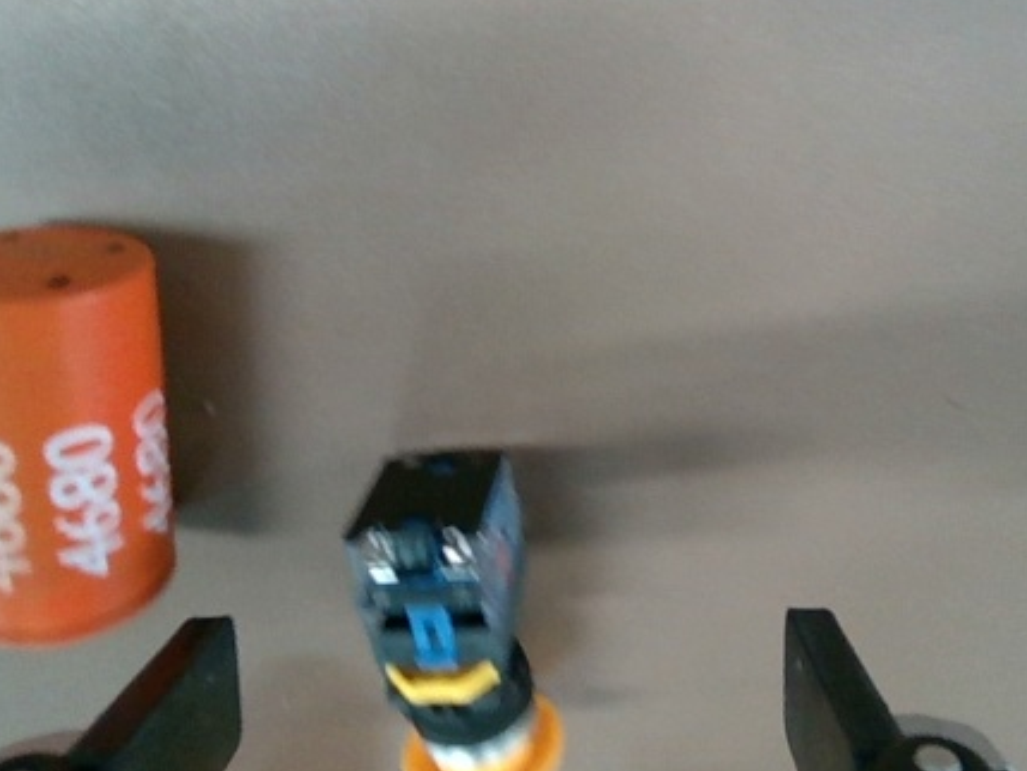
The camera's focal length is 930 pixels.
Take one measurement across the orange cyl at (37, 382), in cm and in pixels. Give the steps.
Actual size ≈ 8.6 cm
Edge pixels: (19, 232), (70, 638)
Size in pixels = √((70 - 19)² + (638 - 232)²) = 409 px
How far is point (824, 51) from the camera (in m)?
0.177
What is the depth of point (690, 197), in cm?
18.9
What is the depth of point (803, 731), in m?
0.138
